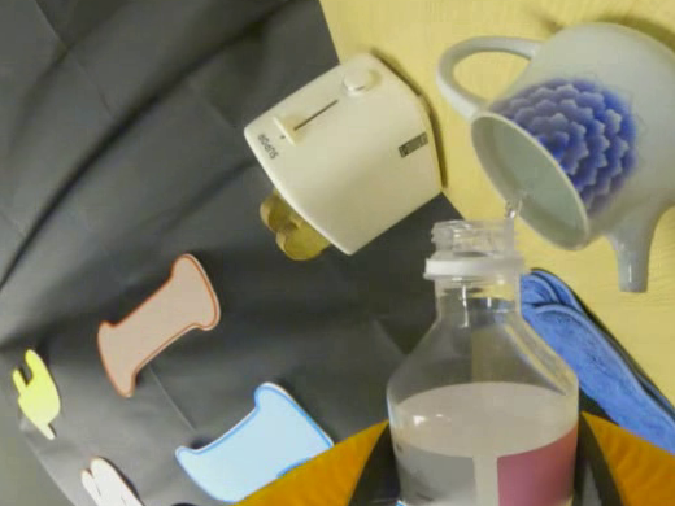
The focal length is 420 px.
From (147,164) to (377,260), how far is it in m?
0.38

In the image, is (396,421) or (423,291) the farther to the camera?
(423,291)

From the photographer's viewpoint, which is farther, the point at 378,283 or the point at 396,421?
the point at 378,283

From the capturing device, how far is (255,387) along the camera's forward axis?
2.047 ft

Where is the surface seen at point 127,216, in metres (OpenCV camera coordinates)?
(-0.328, -0.059, 0.576)

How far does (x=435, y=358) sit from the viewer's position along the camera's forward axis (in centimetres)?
11.4

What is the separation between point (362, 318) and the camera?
0.60 m

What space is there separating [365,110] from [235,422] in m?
0.56

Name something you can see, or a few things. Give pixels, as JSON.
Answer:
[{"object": "clear plastic water bottle", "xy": [486, 461]}, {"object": "glazed ceramic teapot", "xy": [596, 138]}]

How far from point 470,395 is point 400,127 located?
32.5cm

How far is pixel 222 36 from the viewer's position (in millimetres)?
541

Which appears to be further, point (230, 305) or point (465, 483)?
point (230, 305)

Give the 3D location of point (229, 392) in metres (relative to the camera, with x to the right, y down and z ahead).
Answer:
(-0.193, 0.251, 0.636)

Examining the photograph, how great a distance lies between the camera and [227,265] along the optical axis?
2.228 feet

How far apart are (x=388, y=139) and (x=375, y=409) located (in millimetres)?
422

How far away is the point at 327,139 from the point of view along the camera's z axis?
383 millimetres

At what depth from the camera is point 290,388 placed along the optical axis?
23.90 inches

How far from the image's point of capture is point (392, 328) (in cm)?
58.2
